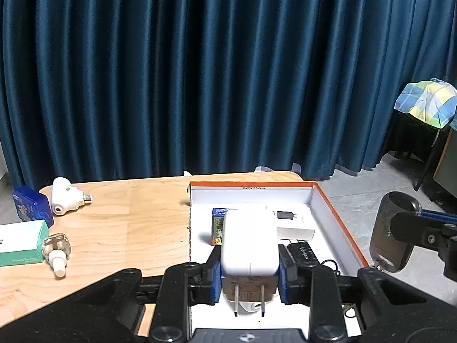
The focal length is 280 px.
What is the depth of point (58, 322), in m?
0.054
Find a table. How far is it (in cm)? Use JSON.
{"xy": [132, 217], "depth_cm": 42.7}
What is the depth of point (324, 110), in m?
1.150
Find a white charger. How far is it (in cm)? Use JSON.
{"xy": [249, 243], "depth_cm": 13.1}
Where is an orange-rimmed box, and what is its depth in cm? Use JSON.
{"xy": [335, 219], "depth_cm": 43.3}
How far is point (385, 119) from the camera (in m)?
1.325
